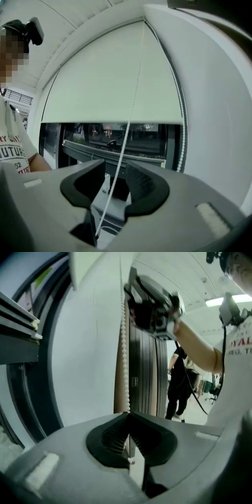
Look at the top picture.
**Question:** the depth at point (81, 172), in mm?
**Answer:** About 60 mm

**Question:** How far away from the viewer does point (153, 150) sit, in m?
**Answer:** About 0.340 m

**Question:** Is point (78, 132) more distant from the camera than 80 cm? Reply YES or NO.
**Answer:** NO

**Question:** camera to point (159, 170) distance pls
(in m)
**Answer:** About 0.068 m

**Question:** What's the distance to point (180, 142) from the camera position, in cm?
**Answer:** About 25.1 cm

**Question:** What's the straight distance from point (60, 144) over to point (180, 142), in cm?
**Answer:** About 86.6 cm

